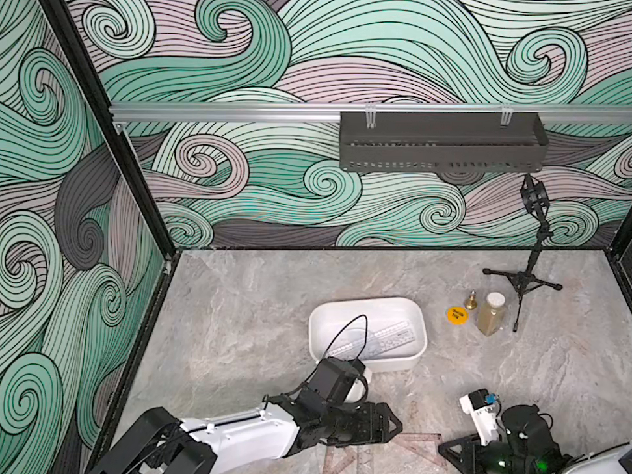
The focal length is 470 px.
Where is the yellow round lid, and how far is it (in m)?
(455, 315), 1.099 m
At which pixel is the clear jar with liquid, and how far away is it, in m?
(491, 316), 1.007 m
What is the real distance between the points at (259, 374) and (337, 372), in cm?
36.3
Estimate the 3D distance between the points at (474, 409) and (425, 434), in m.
0.13
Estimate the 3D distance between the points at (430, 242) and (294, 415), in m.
0.72
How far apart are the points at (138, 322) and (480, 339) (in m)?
0.81
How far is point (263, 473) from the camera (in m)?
0.87
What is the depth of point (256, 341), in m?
1.05
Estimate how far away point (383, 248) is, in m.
1.25
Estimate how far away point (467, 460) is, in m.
0.82
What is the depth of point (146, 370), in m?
1.01
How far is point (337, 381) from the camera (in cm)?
71.3
